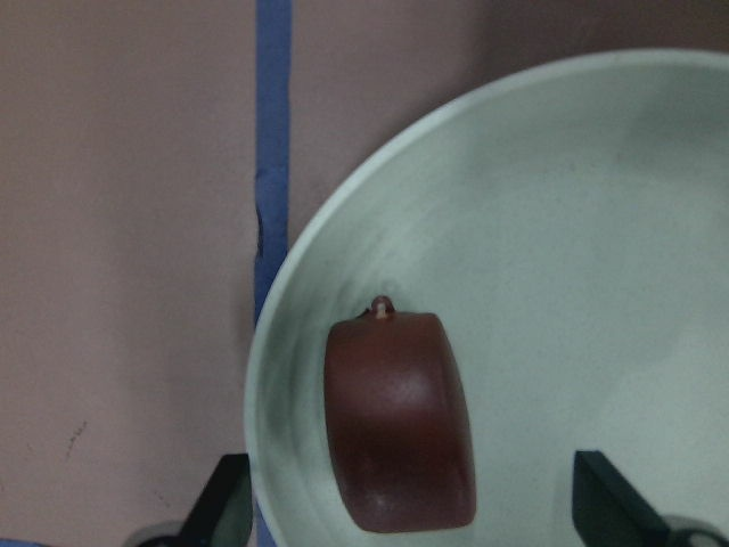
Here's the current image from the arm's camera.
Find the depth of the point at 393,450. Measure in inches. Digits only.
5.1
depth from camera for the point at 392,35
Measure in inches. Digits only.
5.6
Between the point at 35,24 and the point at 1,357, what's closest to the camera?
point at 35,24
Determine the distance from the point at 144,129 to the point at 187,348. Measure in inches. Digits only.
2.7
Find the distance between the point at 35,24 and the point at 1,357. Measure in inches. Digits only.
4.2
